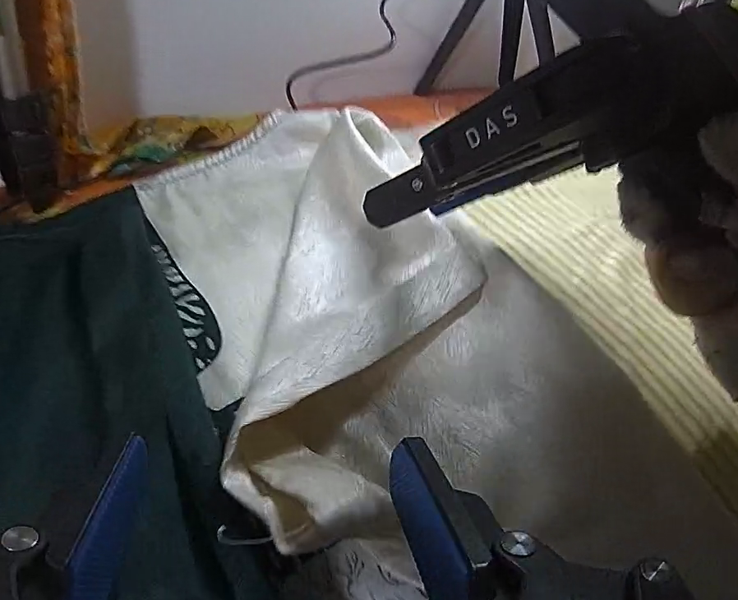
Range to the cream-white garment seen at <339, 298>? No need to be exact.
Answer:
20 cm.
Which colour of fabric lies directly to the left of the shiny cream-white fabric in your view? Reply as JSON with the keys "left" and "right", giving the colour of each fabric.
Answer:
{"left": "dark green", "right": "cream-white"}
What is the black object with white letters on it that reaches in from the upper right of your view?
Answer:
A handheld gripper tool
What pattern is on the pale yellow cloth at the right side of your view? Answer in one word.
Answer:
Striped
